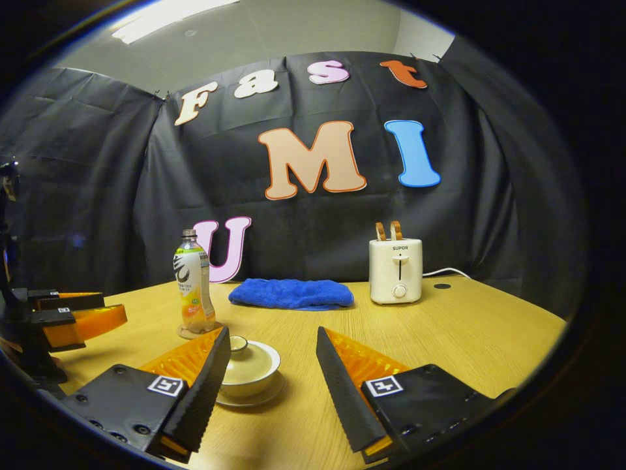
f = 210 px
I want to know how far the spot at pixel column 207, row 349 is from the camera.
approx. 9.7 centimeters
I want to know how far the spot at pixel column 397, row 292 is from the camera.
approx. 41.4 centimeters
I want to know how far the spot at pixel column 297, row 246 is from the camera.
approx. 73.3 centimeters
